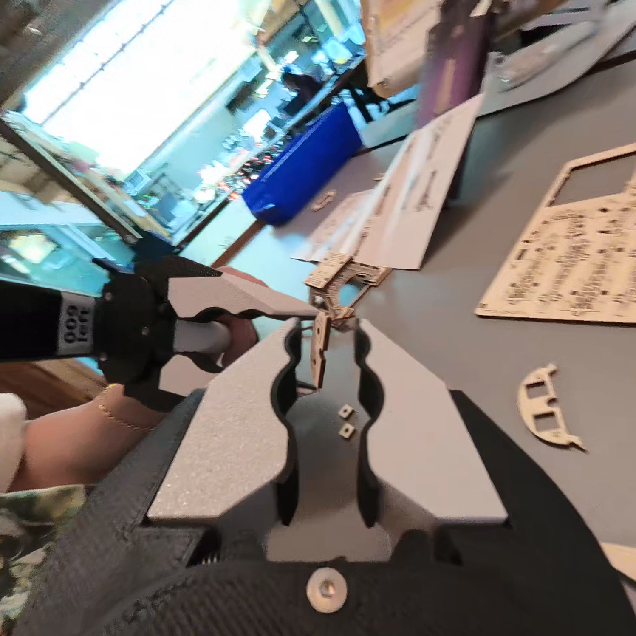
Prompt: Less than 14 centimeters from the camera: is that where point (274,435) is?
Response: yes

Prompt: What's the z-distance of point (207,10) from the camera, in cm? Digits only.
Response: 528.8

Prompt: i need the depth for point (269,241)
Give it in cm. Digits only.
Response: 82.3

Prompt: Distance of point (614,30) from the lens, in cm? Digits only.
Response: 39.7

